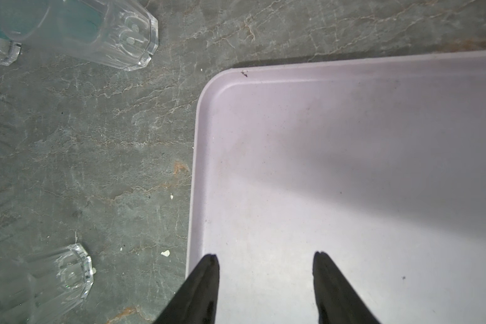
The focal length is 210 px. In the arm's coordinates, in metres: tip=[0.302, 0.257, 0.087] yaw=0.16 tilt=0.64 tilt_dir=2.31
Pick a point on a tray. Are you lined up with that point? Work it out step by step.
Tray: at (399, 164)
Going straight down, the gripper lands at: (299, 217)
Gap right in the image ≈ 0.069 m
Gap up in the image ≈ 0.040 m
Image right, in the arm's axes = (cos(yaw), sin(yaw)) = (cos(0.16), sin(0.16)) = (0.987, 0.159)
Image up, in the arm's axes = (-sin(yaw), cos(yaw)) = (-0.159, 0.987)
Move = gap right × image right + gap up × image up = 0.069 × (0.987, 0.159) + 0.040 × (-0.159, 0.987) = (0.062, 0.050) m
Goal = tip + move = (0.302, 0.257) + (0.062, 0.050) = (0.364, 0.307) m
Distance to move = √(0.062² + 0.050²) = 0.080 m
Lined up (within 0.02 m)? 0.080 ≥ 0.02, so no
